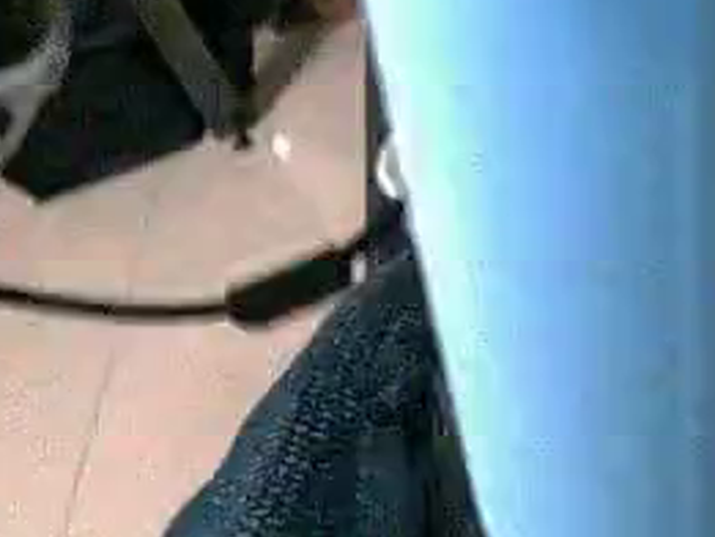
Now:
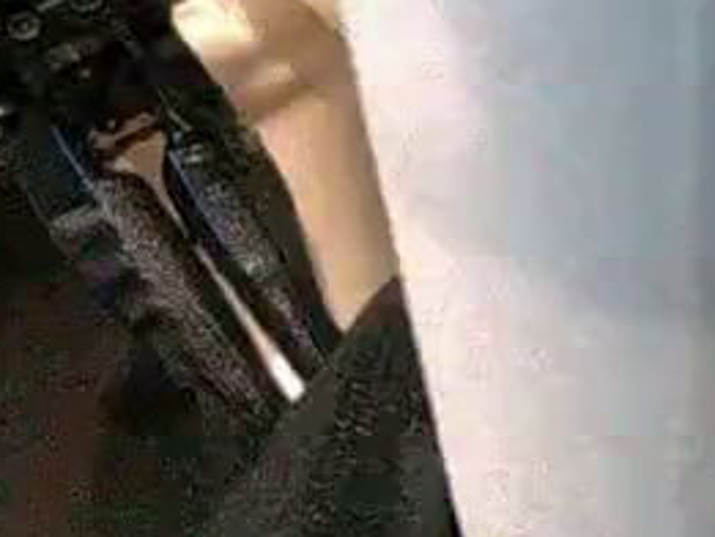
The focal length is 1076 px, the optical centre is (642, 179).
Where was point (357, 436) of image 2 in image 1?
on the gripper
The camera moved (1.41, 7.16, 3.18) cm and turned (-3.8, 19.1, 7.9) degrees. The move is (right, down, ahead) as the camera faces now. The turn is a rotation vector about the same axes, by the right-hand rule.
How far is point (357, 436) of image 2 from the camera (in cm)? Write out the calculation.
In image 1: it moves with the camera, so can't triangulate
Depth by eye ≈ 7.8 cm
